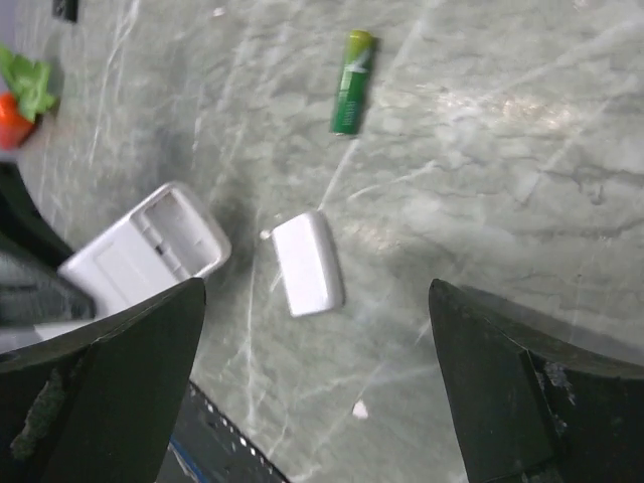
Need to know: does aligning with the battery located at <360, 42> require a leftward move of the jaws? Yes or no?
no

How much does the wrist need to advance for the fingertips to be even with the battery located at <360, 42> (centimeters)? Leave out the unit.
9.0

